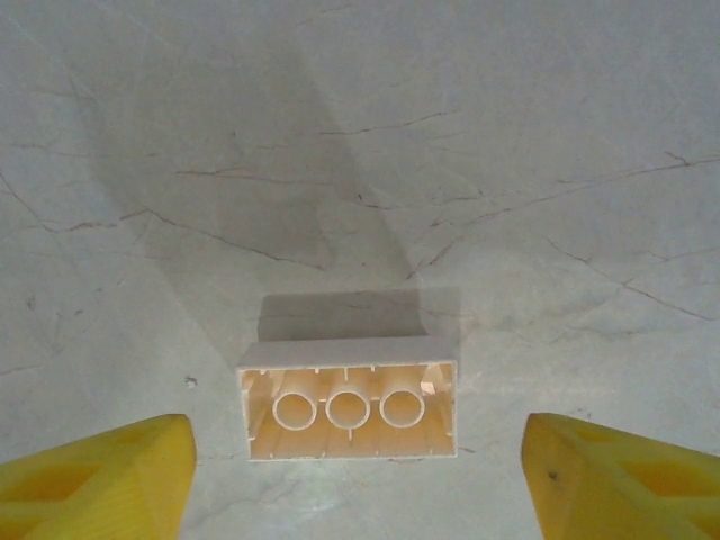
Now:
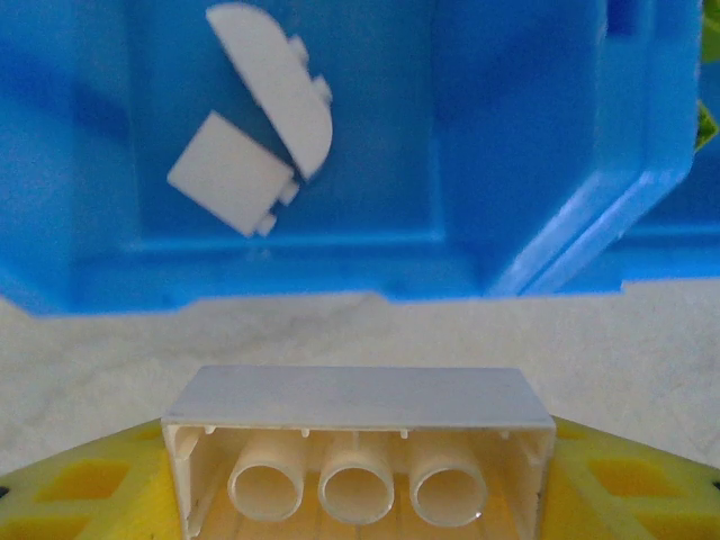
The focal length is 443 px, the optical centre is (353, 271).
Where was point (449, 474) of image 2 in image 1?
moved
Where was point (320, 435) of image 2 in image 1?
moved
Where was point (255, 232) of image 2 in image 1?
out of view
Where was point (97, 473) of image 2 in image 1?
on the gripper
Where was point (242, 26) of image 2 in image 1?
out of view
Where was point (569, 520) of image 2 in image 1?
on the gripper
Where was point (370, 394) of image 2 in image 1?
moved
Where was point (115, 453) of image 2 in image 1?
on the gripper
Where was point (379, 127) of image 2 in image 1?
out of view
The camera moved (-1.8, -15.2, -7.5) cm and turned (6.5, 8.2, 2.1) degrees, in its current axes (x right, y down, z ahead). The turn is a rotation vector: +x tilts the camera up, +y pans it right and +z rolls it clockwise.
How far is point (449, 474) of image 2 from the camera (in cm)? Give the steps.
Same point in image 1: it moved, so can't triangulate
Depth ≈ 8.0 cm
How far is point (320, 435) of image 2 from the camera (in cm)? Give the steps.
Same point in image 1: it moved, so can't triangulate
Depth ≈ 8.1 cm
